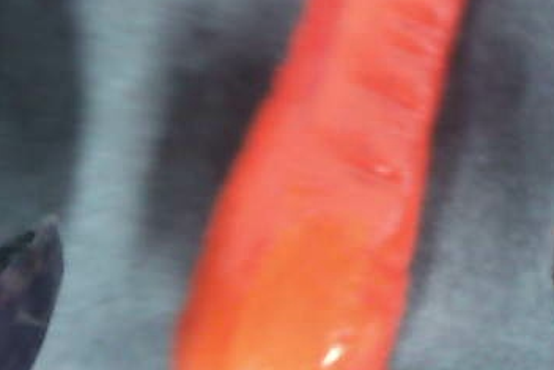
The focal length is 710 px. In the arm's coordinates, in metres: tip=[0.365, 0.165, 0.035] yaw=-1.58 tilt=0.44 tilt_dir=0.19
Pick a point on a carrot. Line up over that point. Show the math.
Carrot: at (339, 173)
Going straight down, the gripper lands at: (310, 243)
Gap right in the picture: about 0.006 m
Gap up in the picture: about 0.013 m
Picture right, in the arm's axes = (cos(yaw), sin(yaw)) = (cos(-1.58), sin(-1.58)) = (-0.009, -1.000)
Picture up, in the arm's axes = (-sin(yaw), cos(yaw)) = (1.000, -0.009)
Move = gap right * picture right + gap up * picture up = 0.006 * (-0.009, -1.000) + 0.013 * (1.000, -0.009) = (0.013, -0.006) m
Target = tip + move = (0.365, 0.165) + (0.013, -0.006) = (0.378, 0.159) m
Length of the move = sqrt(0.013^2 + (-0.006)^2) = 0.014 m
Lined up before moving (within 0.02 m)? 0.014 < 0.02, so yes
